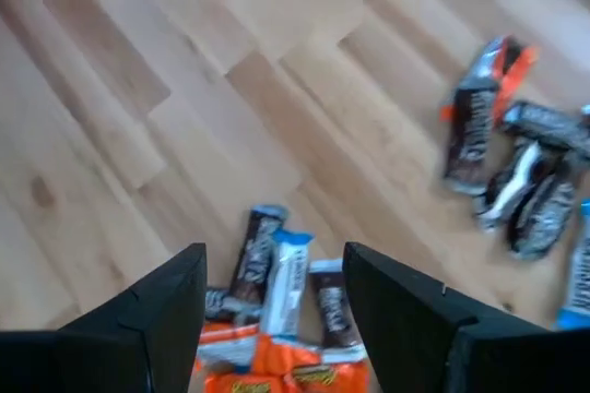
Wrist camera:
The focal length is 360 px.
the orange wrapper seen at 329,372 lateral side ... right
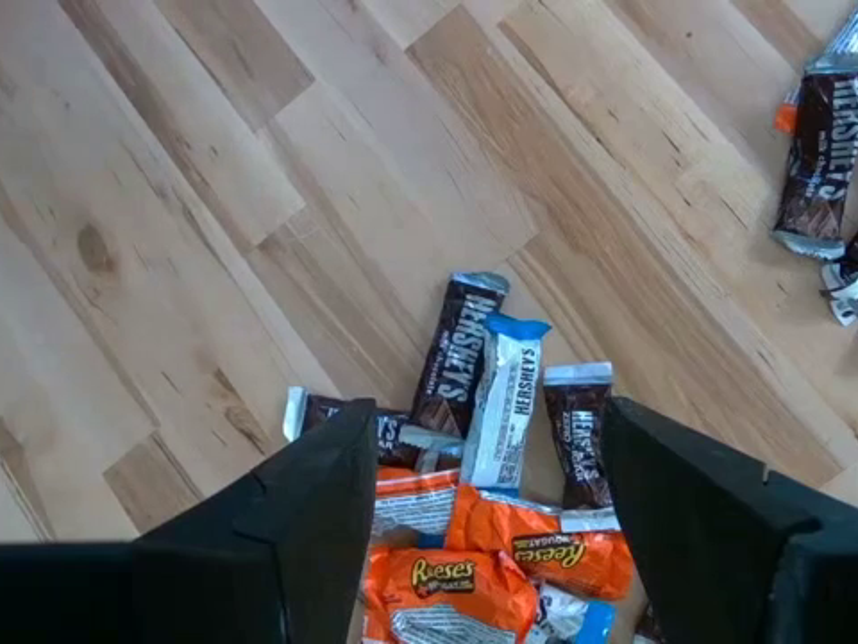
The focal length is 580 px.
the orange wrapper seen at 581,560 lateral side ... right
